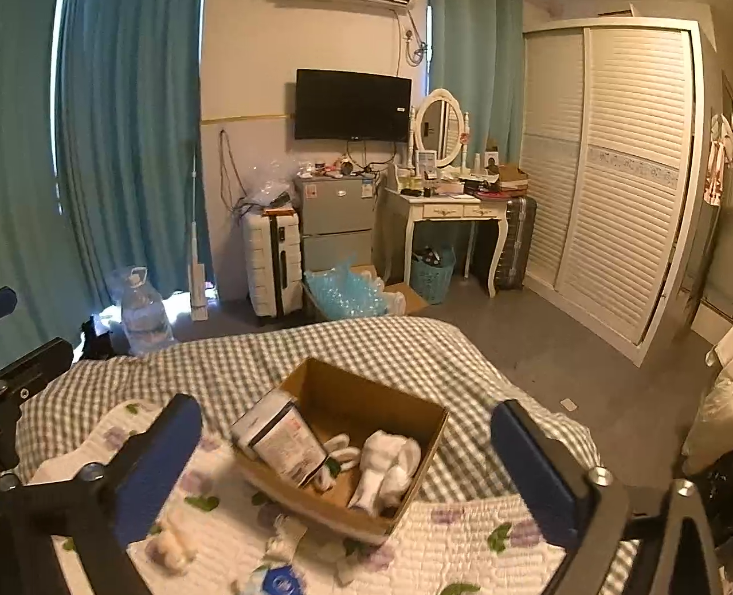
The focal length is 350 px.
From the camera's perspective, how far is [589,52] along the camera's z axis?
1505 mm

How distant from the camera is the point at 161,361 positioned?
592mm

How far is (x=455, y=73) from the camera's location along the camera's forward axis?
6.544ft

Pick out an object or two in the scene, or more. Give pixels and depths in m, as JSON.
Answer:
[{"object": "bed", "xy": [404, 354], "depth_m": 0.687}, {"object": "white rolled cloth", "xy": [385, 459], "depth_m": 0.432}, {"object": "small white scraps", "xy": [172, 539], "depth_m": 0.284}, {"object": "tissue pack", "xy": [284, 438], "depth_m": 0.378}, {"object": "cardboard box", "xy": [408, 497], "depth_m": 0.340}]

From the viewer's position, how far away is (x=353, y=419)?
528 millimetres

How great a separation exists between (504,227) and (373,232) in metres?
0.86

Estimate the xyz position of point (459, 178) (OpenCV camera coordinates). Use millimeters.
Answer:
(604, -765, 2141)

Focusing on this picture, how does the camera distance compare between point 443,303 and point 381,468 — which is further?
point 443,303

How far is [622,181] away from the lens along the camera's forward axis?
1.61 metres

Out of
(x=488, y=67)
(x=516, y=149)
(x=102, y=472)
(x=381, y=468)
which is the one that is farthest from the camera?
(x=516, y=149)

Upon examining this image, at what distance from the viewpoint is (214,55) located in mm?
1540

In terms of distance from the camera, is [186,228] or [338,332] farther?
[186,228]

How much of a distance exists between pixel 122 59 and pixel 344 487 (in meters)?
2.31

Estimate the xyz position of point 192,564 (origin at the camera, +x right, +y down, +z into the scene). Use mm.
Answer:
(-208, 331, 302)

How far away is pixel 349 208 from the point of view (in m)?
1.87

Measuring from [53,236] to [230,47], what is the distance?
1473 mm

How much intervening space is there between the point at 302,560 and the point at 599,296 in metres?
2.26

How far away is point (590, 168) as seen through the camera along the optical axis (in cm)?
182.8
